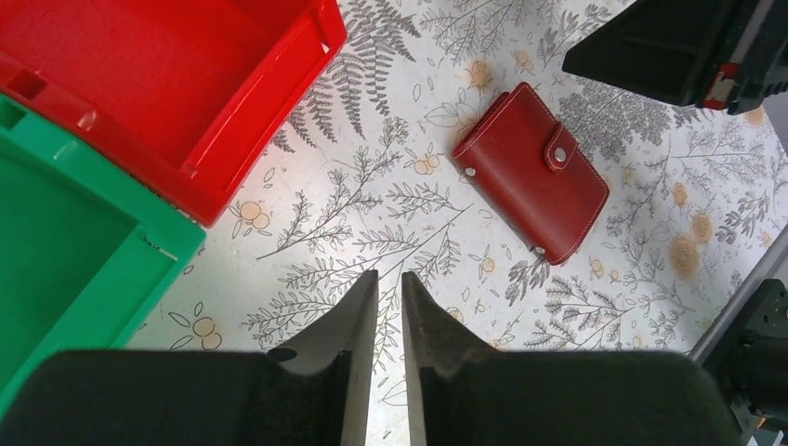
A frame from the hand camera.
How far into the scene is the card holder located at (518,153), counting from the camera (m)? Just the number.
0.261
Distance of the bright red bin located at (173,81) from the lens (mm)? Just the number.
197
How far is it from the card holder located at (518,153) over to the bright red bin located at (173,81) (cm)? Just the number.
20.2
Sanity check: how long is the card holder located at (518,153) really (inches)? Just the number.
4.3
